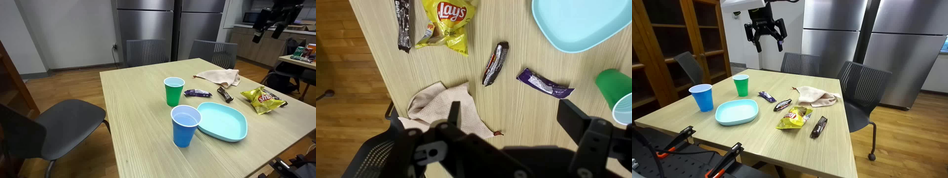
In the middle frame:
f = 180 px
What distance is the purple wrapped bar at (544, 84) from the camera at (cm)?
46.4 cm.
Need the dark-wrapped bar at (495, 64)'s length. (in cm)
12.4 cm.
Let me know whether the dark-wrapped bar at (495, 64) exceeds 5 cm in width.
No.
